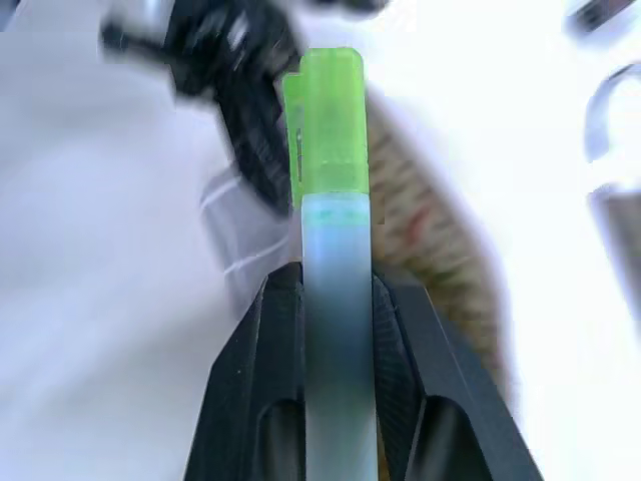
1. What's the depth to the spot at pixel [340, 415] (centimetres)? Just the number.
8.3
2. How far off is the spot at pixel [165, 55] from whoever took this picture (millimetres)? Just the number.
171
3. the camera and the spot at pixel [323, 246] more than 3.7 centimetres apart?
yep
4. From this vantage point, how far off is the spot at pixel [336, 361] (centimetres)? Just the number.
8.3
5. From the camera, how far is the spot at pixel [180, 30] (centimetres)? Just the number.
17.2
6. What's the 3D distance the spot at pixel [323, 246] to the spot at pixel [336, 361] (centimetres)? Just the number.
2.4
